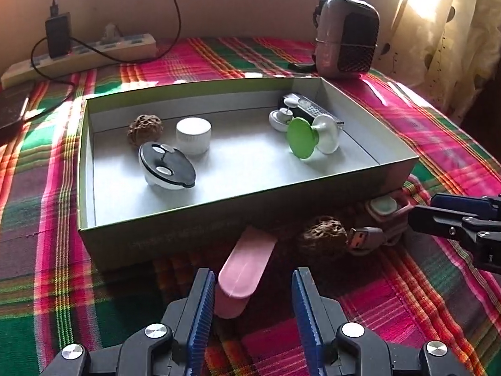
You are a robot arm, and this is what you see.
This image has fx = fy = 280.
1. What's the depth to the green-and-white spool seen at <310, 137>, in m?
0.209 m
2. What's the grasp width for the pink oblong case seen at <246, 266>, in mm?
18 mm
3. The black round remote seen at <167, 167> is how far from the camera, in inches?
6.8 in
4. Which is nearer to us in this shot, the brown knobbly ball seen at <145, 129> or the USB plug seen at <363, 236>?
the USB plug
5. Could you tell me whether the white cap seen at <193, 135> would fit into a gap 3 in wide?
yes
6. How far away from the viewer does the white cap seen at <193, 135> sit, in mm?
202 mm
